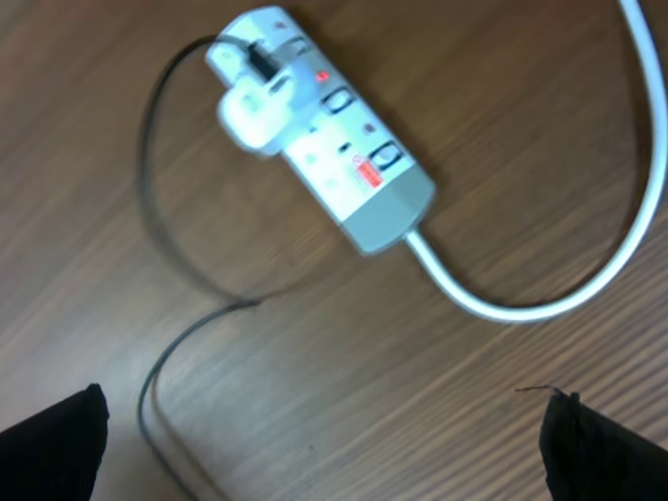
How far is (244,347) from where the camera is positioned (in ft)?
1.18

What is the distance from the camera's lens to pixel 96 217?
405 millimetres

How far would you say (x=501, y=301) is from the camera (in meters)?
0.31

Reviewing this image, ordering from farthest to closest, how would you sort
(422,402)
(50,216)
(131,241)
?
(50,216)
(131,241)
(422,402)

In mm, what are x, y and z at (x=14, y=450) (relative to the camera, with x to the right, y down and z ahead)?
(-48, 30, 67)

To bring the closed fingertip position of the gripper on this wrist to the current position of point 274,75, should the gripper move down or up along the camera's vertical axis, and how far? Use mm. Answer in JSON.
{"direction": "up", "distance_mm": 149}

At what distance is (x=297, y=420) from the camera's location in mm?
343

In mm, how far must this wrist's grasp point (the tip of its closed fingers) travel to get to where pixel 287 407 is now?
267

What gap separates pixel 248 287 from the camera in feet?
1.18

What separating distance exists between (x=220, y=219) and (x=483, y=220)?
0.669 ft

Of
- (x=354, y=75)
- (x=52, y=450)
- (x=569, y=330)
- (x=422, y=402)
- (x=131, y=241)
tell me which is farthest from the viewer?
(x=131, y=241)

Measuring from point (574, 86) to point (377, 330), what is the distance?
0.695ft

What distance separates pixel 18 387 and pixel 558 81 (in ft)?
1.73

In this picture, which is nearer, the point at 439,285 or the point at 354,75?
the point at 439,285

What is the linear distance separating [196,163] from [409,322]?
0.712ft

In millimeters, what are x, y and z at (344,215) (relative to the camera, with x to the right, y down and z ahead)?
(7, -25, 314)

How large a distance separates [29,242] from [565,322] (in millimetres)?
465

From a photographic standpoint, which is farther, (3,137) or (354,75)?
(3,137)

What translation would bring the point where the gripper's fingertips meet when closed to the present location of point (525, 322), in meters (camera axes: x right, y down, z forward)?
(0.129, 0.013, 0.207)

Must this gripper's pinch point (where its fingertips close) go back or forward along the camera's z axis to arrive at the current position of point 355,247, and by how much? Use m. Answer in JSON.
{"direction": "forward", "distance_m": 0.241}

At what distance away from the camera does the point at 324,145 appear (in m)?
0.32

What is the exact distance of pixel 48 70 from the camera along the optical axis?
42.9cm

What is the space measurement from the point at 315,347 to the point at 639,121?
26.6cm

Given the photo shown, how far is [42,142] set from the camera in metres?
0.43

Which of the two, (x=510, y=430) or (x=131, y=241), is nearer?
(x=510, y=430)

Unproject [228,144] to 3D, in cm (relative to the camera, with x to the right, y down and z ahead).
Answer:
(-8.7, -8.8, 37.0)

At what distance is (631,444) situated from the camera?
0.07m
